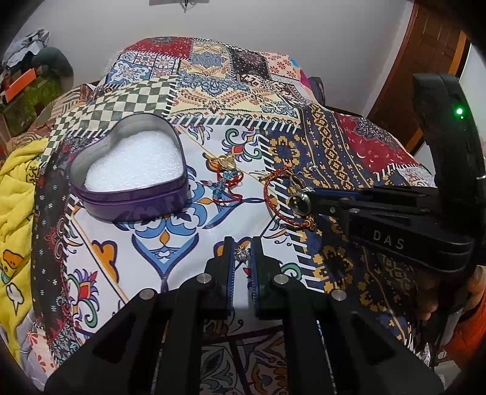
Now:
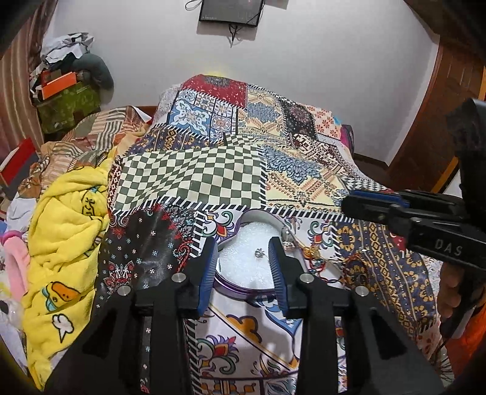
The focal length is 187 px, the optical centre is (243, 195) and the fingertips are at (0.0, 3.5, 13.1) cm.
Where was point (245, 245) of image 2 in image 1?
[120, 154]
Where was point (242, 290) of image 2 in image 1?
[93, 199]
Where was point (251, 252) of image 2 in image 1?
[122, 159]
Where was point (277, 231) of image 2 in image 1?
[169, 137]
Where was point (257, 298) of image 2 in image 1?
[128, 219]
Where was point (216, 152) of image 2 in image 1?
[129, 85]
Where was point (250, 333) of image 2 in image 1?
[109, 266]
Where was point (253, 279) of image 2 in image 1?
[113, 188]
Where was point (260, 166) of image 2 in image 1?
[169, 86]
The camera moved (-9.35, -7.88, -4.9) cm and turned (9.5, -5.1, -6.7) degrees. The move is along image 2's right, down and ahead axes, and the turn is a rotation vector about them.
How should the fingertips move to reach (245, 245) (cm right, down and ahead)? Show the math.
In image 1: (120, 154)
Lens distortion: too large to triangulate
Depth ≈ 19.6 cm
Right of the camera = (x − centre x) × depth ÷ focal length = (245 − 243) × 19.6 ÷ 187 = 0.2 cm
Down from the camera = (y − centre y) × depth ÷ focal length = (245 − 195) × 19.6 ÷ 187 = 5.2 cm
Offset = (right, down, depth) − fingertips = (0.2, 5.2, 19.6) − (0.0, 3.5, 13.1) = (0.2, 1.7, 6.5) cm
Between the fingers? no
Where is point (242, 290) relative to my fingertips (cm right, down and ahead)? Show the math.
In image 1: (93, 199)
Lens distortion: too large to triangulate
Depth ≈ 15.6 cm
Right of the camera ≈ -0.1 cm
Down from the camera ≈ 8.8 cm
Offset = (right, down, depth) − fingertips = (-0.1, 8.8, 15.6) − (0.0, 3.5, 13.1) = (-0.1, 5.3, 2.5) cm
Between the fingers? no
